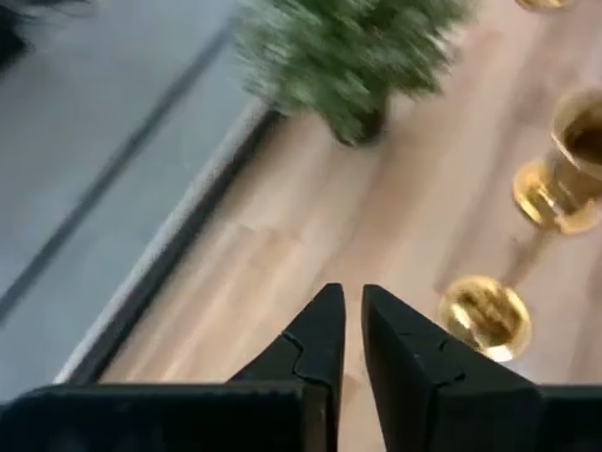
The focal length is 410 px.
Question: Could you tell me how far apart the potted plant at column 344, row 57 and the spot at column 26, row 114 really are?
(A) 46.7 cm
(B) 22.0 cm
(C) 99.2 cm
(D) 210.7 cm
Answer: D

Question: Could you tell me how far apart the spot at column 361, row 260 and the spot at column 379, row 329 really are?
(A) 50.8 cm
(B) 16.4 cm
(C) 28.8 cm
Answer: C

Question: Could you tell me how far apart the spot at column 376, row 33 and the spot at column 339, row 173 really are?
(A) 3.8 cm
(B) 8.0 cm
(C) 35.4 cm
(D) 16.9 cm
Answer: D

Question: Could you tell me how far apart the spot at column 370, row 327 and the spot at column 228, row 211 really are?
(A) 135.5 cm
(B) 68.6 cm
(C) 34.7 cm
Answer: C

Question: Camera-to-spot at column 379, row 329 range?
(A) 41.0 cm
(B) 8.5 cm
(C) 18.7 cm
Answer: B

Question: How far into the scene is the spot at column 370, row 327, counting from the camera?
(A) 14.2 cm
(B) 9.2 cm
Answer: B

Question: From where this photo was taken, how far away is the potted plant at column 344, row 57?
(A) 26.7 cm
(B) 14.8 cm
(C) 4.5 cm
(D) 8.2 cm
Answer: A

